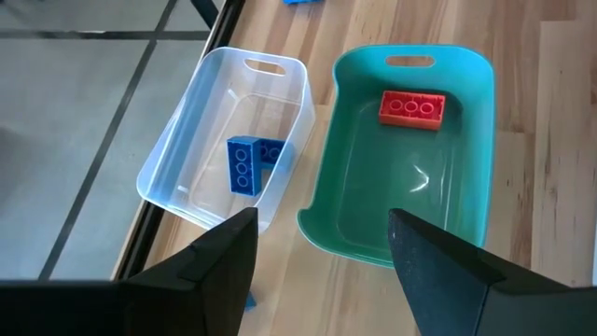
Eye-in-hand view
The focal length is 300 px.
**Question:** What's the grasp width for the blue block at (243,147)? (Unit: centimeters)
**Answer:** Approximately 4 centimeters

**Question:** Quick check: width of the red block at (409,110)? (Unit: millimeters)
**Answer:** Approximately 36 millimeters

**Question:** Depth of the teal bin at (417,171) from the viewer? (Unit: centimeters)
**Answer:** Approximately 32 centimeters

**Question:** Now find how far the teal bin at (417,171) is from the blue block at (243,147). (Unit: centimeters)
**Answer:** Approximately 19 centimeters

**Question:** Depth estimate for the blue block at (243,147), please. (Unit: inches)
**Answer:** Approximately 13 inches

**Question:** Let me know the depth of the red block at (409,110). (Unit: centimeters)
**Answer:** Approximately 32 centimeters

